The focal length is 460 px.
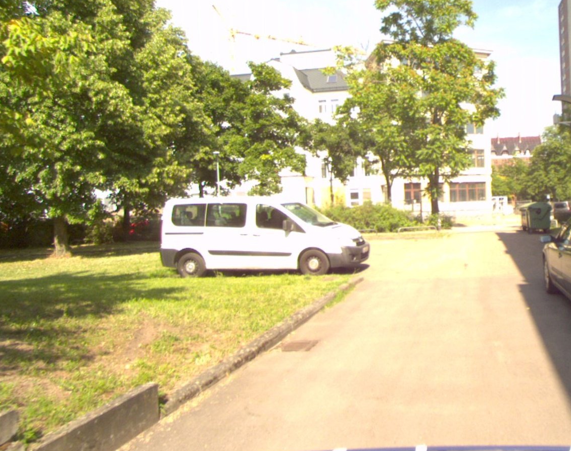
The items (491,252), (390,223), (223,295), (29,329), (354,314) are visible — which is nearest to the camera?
(29,329)

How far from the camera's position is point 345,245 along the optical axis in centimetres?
1045

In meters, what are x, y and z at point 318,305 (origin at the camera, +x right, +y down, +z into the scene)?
(0.60, 1.30, 7.61)

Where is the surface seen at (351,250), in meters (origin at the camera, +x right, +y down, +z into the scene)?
(1.56, 0.56, 10.44)

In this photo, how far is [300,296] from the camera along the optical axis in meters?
8.25

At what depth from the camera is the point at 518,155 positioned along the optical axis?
68.2 m

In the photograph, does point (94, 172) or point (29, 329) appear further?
point (94, 172)

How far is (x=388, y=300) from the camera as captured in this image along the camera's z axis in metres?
8.03

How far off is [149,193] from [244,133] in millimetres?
13187

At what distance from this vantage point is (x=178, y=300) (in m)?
8.64

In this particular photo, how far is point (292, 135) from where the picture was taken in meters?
27.5

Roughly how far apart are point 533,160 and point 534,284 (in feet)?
196

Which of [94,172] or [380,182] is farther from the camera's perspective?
[380,182]

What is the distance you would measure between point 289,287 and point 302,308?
75.1 inches

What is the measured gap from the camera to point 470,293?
25.5 ft

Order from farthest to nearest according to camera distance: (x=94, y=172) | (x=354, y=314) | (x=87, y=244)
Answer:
(x=87, y=244) > (x=94, y=172) > (x=354, y=314)

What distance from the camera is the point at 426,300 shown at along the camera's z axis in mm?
7706

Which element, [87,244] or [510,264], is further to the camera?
[87,244]

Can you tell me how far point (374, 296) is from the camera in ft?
27.8

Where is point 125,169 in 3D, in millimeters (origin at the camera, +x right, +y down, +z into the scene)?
(-5151, -1952, 18294)

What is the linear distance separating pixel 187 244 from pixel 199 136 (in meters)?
15.4

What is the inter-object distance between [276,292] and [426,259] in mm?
5863

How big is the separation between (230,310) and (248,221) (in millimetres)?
3777
